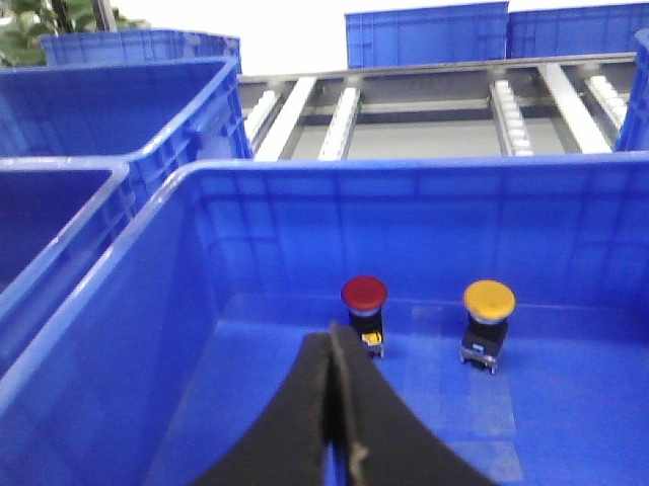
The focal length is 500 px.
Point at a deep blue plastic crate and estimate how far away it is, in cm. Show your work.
Location: (460, 32)
Edges: (347, 41), (506, 30)
Size in the image = √((506 - 347)² + (41 - 30)²) = 159 px
Physical size ≈ 42.4 cm
Depth = focal length · physical size / size in the image = 500 · 42.4 / 159 = 133.3 cm
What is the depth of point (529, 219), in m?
0.43
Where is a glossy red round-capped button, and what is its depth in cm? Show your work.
Location: (363, 293)
Edges: (341, 293), (386, 293)
Size in the image = 386 - 341 = 45 px
Physical size ≈ 3.9 cm
Depth = focal length · physical size / size in the image = 500 · 3.9 / 45 = 43.3 cm
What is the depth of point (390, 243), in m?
0.47
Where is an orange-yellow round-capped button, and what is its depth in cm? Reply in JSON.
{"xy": [490, 299], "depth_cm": 39.5}
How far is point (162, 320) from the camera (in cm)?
40.8
